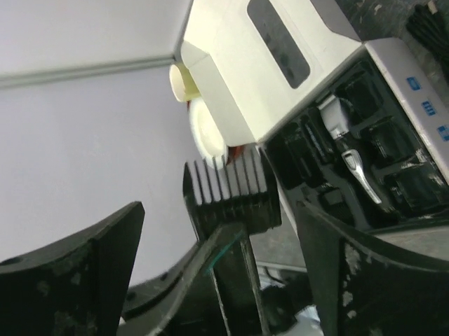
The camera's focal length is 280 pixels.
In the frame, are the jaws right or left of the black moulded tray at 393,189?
Left

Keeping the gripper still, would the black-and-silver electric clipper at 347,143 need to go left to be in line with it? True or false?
True

